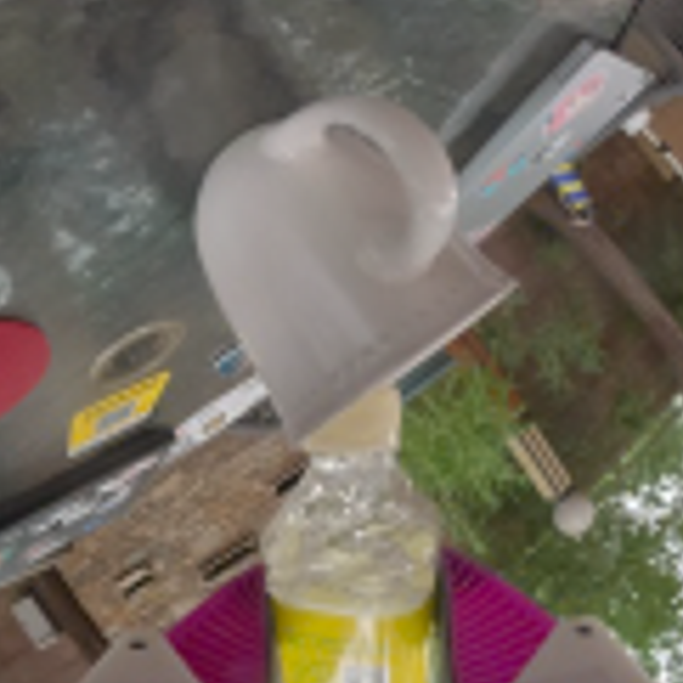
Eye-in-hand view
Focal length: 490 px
### What's the depth of the point at (544, 121) in this frame (inches)?
10.8

### How much distance lies between the small yellow tag at (121, 403) and the point at (318, 222), point to point (inches)?
9.5

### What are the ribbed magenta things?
They are the fingers of the gripper.

### distance from camera to point (19, 443) (inches)?
9.7

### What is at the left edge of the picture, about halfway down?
It is a flat red rounded object, partly cut off by the edge.

### point (127, 544) vs the point at (318, 222), which is further away
point (127, 544)

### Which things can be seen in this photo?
A clear bottle with a yellow label, a curled greyish piece, magenta gripper fingers, a red disc, a yellow tag, a brick wall and green trees.

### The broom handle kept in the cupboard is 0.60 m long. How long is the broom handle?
0.60 m

